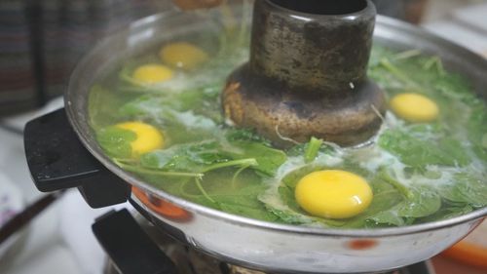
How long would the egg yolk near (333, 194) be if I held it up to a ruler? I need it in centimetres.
approx. 4.1 centimetres
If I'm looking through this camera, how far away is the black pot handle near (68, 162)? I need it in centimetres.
approx. 40.8 centimetres
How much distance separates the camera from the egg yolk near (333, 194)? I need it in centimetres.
approx. 41.3 centimetres
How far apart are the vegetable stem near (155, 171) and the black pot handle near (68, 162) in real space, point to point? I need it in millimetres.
approx. 50 millimetres
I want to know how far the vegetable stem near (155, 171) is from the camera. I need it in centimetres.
approx. 43.4 centimetres
